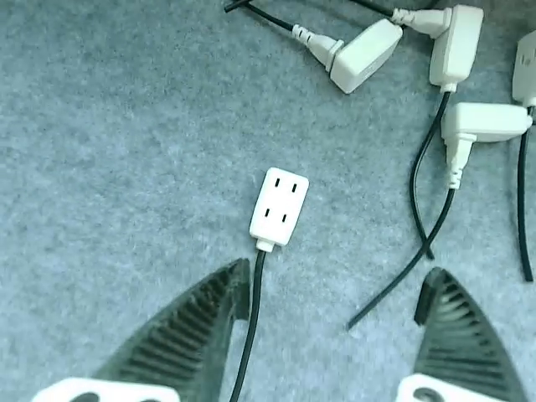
Question: What's the physical length of the white two-slot outlet socket located at x=283, y=190 (mm)?
Answer: I make the white two-slot outlet socket located at x=283, y=190 about 56 millimetres.

Question: What gripper opening do I need for the white two-slot outlet socket located at x=283, y=190 (mm)?
Answer: It measures about 30 millimetres.

